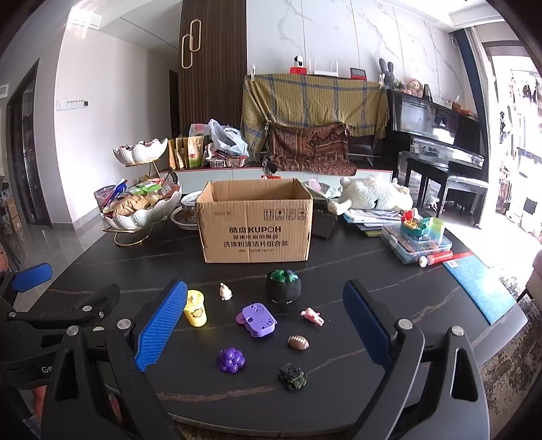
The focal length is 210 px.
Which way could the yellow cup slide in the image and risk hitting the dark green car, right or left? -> Right.
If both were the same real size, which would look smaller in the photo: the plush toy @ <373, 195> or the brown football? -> The plush toy.
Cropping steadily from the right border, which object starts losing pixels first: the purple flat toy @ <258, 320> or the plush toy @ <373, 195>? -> The plush toy.
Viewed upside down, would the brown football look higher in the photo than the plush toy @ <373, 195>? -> Yes.
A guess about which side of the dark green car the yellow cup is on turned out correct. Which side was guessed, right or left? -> Left.
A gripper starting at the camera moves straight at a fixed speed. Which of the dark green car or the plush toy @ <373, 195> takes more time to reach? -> The plush toy.
